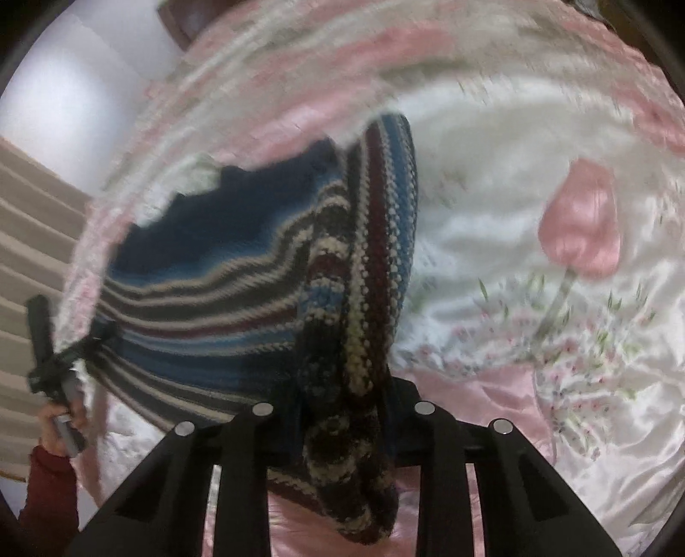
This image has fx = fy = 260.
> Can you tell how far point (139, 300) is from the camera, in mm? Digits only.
269
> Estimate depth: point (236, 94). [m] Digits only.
0.371
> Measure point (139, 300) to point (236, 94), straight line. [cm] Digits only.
40.8
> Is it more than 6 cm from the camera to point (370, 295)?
yes
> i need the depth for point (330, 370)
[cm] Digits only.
8.9
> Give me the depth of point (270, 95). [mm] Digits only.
313
